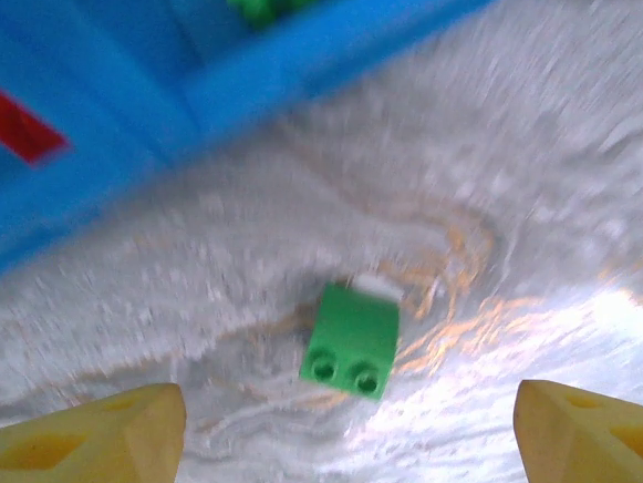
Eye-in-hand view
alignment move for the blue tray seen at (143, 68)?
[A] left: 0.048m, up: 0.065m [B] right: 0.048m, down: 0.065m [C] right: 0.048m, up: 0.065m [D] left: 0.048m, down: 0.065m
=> A
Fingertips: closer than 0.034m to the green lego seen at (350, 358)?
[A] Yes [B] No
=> B
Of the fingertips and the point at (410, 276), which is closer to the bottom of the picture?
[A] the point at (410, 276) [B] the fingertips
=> B
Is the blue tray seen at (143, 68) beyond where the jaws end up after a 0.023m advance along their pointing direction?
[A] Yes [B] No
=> A
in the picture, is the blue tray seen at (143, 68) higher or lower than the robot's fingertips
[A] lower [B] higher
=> B
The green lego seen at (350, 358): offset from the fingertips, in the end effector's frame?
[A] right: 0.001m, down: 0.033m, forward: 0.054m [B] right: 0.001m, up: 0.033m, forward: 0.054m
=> A
